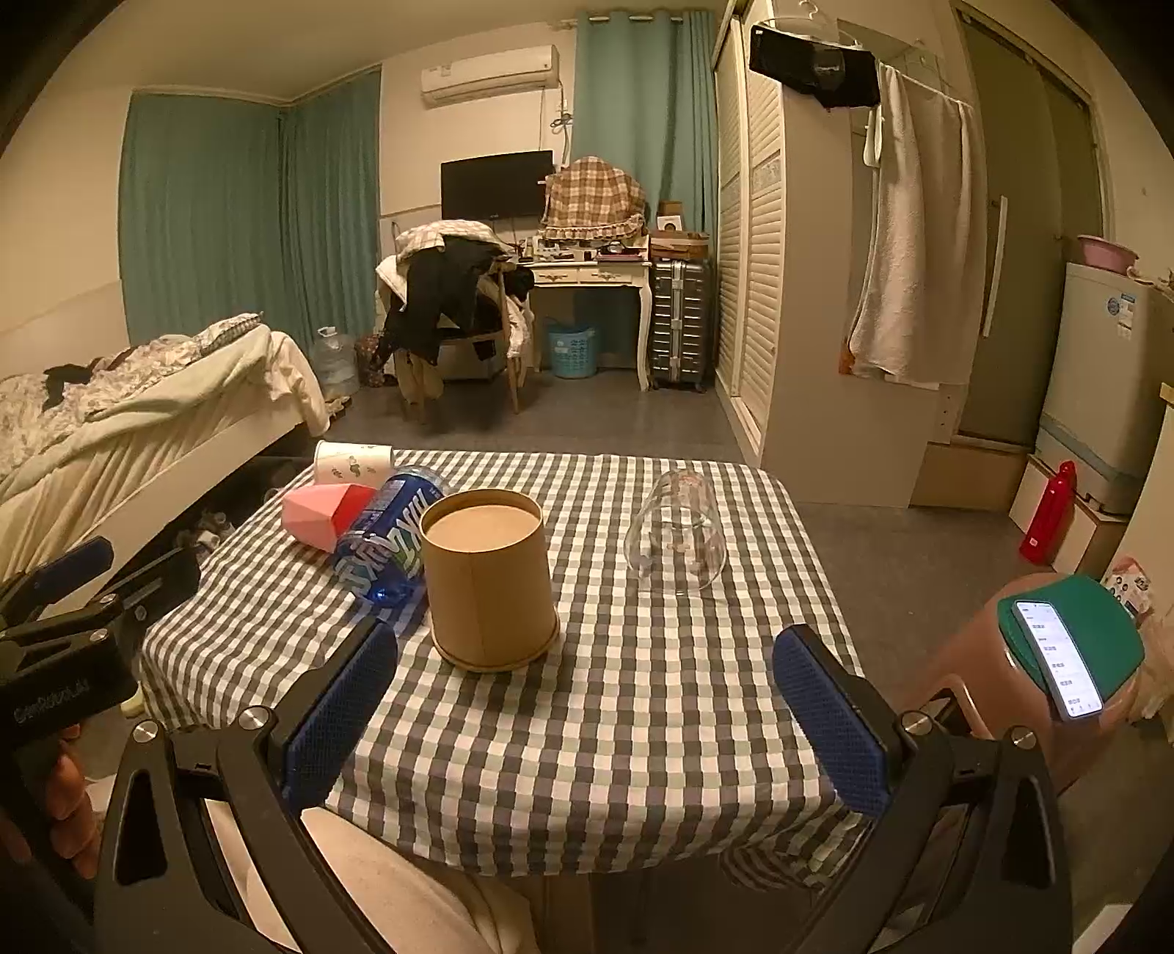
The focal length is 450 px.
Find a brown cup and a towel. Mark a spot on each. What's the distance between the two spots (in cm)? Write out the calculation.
Brown cup: at (486, 571), depth ≈ 23.5 cm
Towel: at (915, 329), depth ≈ 99.2 cm
Gap across the image ≈ 112.7 cm
Depth gap = 99.2 - 23.5 = 75.7 cm
Distance = √(gap across the image² + depth gap²) = √(112.7² + 75.7²) = 135.8 cm
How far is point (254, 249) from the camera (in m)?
2.384
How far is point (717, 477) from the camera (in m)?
0.484
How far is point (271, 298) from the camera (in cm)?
272.0
